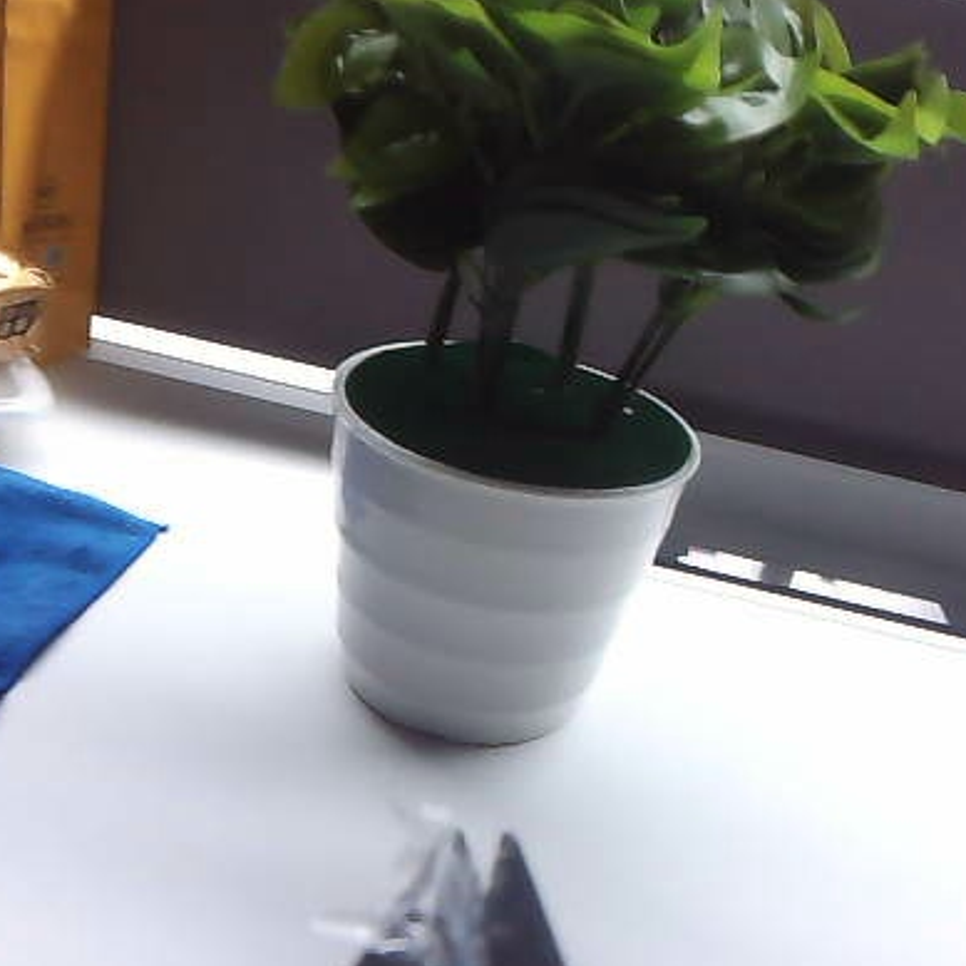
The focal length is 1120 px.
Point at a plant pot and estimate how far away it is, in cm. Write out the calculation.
Position in the image: (483, 587)
Edge pixels: (339, 518), (631, 587)
Apparent span = sqrt((631 - 339)**2 + (587 - 518)**2) = 300 px
True span ~ 12.0 cm
Distance = focal length * true span / apparent span = 1120 * 12.0 / 300 = 44.8 cm
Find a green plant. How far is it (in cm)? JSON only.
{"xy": [555, 103], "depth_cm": 35.4}
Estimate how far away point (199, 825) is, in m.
0.400
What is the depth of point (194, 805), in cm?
40.9
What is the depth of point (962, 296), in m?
0.719
